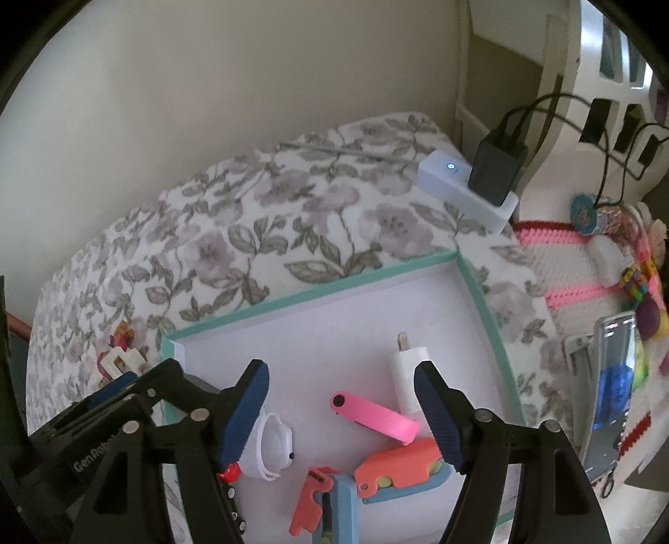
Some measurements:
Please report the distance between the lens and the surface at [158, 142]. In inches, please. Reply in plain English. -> The surface at [158, 142] lies at roughly 12.7 inches from the camera.
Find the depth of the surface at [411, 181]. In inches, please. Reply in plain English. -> From the lens, the surface at [411, 181] is about 11.0 inches away.
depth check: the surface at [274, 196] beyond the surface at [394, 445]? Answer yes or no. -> Yes
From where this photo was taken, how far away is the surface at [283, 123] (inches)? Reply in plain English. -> The camera is separated from the surface at [283, 123] by 14.5 inches.
